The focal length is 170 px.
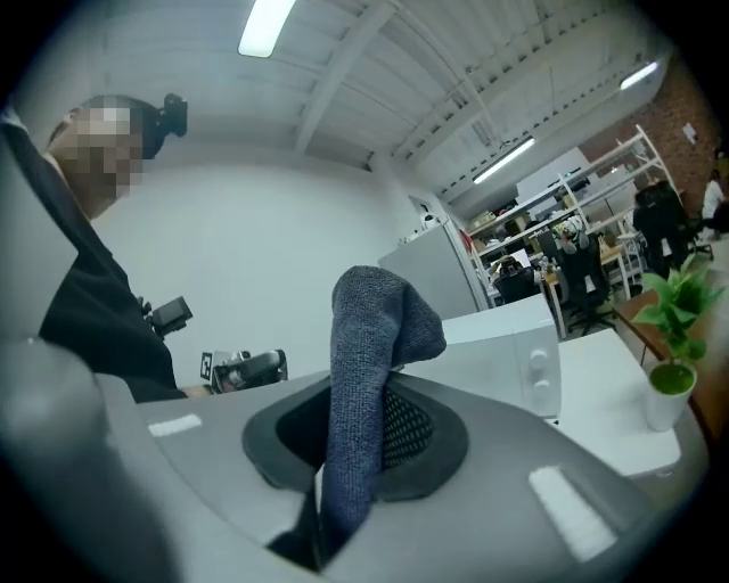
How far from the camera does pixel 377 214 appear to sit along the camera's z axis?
1.604 meters

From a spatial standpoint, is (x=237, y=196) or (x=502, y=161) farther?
(x=502, y=161)

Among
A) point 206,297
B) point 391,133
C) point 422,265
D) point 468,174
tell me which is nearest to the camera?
point 206,297

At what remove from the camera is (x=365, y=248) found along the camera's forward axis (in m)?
1.358

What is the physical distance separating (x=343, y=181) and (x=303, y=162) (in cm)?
41.1

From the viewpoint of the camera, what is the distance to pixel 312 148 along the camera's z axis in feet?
4.785

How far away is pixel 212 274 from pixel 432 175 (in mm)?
3197

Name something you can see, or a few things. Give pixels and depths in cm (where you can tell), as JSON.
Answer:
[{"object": "cloth", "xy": [369, 375]}, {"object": "microwave", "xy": [519, 343], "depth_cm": 28.2}]

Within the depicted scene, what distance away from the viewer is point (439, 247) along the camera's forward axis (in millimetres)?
920

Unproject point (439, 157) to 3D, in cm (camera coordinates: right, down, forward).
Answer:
(112.7, -196.8, 207.5)

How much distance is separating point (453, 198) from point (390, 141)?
84.39 inches

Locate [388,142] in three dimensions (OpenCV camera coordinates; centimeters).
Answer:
(30.3, -173.6, 166.3)

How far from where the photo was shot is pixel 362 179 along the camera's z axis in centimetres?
169.4

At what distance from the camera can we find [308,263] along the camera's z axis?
104.0cm

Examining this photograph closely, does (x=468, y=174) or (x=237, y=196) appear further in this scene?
(x=468, y=174)

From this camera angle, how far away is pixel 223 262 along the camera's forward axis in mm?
757

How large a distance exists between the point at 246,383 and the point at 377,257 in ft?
4.201

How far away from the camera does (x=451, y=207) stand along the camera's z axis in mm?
3242
